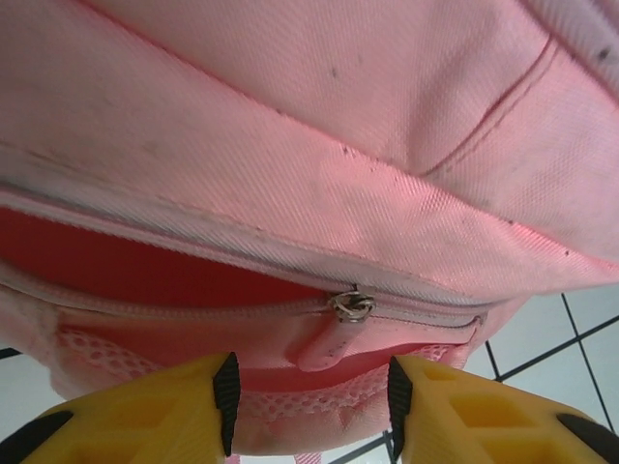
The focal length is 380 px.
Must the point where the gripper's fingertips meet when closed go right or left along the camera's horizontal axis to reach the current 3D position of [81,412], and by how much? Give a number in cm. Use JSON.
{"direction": "left", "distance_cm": 4.0}

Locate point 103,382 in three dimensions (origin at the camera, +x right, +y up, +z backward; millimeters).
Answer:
(-55, -40, -102)

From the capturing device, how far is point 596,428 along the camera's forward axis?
0.198ft

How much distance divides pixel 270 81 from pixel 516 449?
0.228 feet

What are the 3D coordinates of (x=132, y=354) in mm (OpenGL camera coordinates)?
(-49, -34, -106)

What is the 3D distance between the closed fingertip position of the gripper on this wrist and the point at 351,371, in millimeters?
23

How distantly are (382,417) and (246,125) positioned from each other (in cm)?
10.5

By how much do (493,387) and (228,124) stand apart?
2.70 inches

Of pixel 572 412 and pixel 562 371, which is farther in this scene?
pixel 562 371

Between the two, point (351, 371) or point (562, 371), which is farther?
point (562, 371)

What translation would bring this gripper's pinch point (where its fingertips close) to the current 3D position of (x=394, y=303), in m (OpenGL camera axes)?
(0.021, 0.017, -0.004)

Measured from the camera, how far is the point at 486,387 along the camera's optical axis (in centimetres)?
7.3

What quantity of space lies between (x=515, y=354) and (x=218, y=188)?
0.285 metres

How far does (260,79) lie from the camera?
6.0 centimetres

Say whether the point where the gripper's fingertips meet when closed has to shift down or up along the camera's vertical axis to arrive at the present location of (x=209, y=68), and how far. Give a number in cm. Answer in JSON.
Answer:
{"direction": "up", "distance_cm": 6.0}

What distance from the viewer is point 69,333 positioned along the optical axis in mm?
99

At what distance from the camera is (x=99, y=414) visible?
6.4 centimetres

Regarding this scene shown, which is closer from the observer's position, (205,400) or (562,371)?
(205,400)

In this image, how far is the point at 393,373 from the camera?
0.298 ft

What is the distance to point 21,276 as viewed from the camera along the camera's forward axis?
0.090 metres

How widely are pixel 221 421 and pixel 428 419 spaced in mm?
42

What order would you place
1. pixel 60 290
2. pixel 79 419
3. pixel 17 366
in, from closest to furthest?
pixel 79 419 < pixel 60 290 < pixel 17 366

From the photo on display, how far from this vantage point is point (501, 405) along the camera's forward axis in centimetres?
7.0

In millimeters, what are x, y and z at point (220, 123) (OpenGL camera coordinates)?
(-14, 18, -62)

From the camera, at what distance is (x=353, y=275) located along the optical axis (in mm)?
88

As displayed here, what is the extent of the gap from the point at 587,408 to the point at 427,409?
1.032ft

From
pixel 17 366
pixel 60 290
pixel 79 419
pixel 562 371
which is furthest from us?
pixel 562 371
